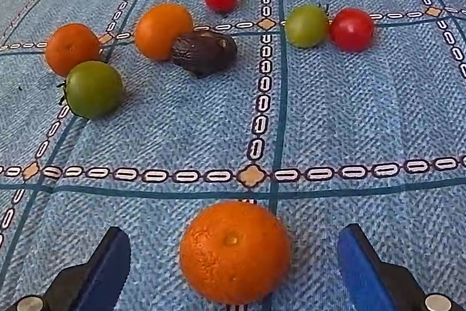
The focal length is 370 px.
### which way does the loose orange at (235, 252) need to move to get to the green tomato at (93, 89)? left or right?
left

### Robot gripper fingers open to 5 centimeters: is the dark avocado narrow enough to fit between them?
yes

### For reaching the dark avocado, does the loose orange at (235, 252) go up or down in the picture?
up

